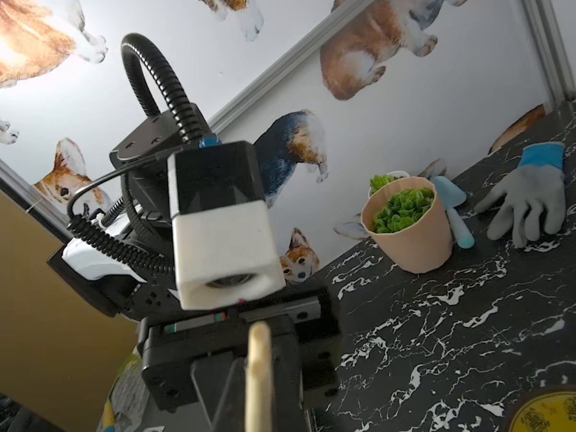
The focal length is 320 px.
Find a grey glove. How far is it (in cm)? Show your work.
Pixel: (531, 188)
Opposite edges: (506, 174), (562, 222)
Span in the image = sqrt((562 - 506)^2 + (222 - 174)^2) = 74 px
Physical span: about 12.1 cm
Depth = focal length * physical span / span in the image = 320 * 12.1 / 74 = 52.3 cm
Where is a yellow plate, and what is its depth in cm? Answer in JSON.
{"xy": [557, 414], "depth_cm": 35.5}
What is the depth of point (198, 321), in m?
0.163
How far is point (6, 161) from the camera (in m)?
0.670
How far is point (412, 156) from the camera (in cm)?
73.1
